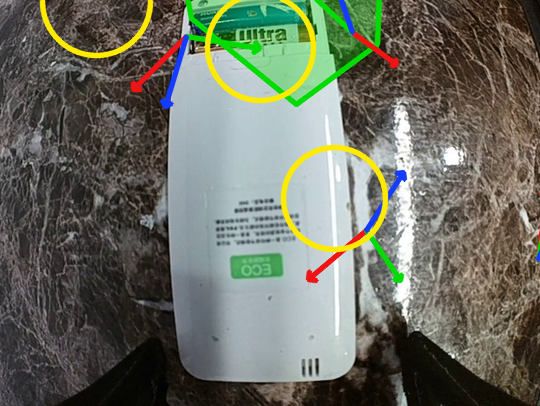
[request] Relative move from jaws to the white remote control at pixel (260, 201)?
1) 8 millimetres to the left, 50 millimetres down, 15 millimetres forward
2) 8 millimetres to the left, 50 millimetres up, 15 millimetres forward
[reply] 2
